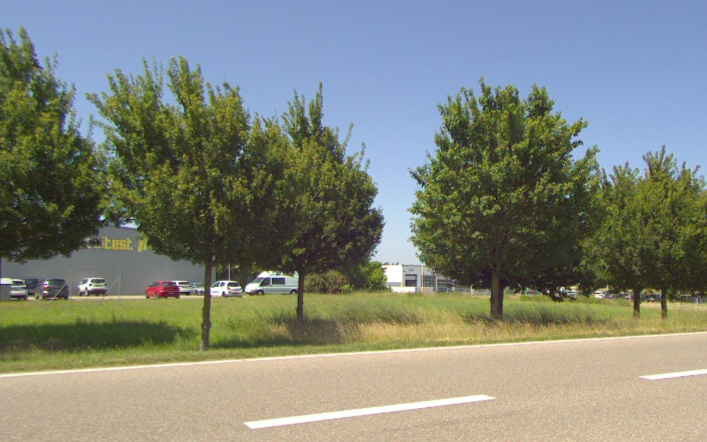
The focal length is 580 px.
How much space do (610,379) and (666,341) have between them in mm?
5355

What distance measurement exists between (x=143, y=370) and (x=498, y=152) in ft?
42.4

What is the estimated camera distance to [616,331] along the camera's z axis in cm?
1393

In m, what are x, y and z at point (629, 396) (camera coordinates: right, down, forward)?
(3.29, 2.00, 6.72)

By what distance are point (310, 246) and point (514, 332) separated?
8958mm

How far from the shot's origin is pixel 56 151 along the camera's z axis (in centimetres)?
1640

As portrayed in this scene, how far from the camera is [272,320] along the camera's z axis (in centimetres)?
2141

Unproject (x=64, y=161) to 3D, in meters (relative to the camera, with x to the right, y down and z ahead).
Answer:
(-8.56, -1.67, 17.56)

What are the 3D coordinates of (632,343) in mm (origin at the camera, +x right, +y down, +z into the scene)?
(5813, 2432, 11842)

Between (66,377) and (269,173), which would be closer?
(66,377)

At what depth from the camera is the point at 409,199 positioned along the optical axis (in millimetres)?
19829

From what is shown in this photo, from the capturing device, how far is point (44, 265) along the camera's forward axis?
184ft

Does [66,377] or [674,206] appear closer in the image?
[66,377]

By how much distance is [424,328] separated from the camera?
14.7m

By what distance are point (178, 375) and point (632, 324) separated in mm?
12539

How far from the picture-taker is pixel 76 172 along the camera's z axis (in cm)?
1720

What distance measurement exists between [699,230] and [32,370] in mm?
23795

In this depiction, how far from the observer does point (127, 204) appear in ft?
44.0

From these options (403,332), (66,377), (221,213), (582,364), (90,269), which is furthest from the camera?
(90,269)

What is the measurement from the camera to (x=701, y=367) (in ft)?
29.1

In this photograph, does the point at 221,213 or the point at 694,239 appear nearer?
the point at 221,213

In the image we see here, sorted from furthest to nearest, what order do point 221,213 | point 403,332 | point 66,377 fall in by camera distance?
point 403,332 → point 221,213 → point 66,377

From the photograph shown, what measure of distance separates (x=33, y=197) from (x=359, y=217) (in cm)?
991
